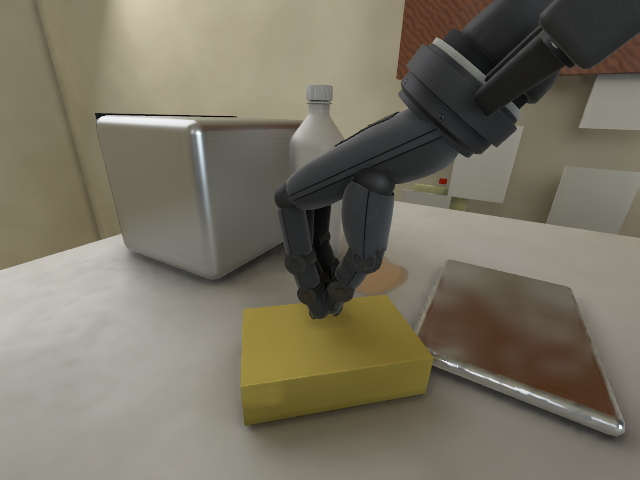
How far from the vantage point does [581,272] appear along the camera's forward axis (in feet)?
1.334

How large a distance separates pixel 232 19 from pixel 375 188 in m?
1.200

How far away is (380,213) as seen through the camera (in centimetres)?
16.4

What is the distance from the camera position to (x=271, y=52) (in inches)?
39.81

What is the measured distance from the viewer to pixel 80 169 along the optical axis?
184.3cm

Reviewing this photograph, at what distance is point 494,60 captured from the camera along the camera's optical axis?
0.412 ft

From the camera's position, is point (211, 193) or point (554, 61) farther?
point (211, 193)

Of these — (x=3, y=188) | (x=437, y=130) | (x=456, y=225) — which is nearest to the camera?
(x=437, y=130)

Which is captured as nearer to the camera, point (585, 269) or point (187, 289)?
point (187, 289)

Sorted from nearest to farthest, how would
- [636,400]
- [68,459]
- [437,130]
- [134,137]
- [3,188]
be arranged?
[437,130]
[68,459]
[636,400]
[134,137]
[3,188]

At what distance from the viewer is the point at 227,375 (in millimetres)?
229

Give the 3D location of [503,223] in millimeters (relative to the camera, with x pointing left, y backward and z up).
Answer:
(-366, -594, 33)

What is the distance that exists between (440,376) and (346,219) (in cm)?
15.7

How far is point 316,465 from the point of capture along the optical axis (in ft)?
0.564

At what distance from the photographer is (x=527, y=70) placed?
0.096 m

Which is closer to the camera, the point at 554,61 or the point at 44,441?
the point at 554,61

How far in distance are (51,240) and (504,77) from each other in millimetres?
2378

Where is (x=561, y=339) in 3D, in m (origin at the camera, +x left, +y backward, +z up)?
(-0.208, -0.256, -0.086)

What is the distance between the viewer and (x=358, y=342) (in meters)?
0.217

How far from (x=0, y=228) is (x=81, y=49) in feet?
3.377

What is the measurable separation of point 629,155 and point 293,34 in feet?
3.155

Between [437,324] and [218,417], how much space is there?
7.60 inches

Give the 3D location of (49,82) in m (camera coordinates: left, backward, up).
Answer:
(1.486, -1.634, 0.865)
